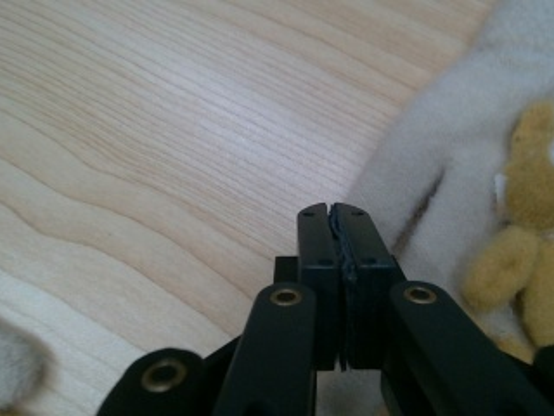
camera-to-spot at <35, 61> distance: 15 centimeters.
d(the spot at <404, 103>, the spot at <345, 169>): 4 centimeters.
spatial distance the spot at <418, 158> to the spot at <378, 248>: 6 centimeters.
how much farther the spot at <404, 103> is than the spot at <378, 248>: 6 centimeters.
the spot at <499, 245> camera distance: 11 centimeters.
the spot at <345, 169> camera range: 13 centimeters.
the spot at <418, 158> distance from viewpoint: 13 centimeters.
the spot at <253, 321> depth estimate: 6 centimeters.
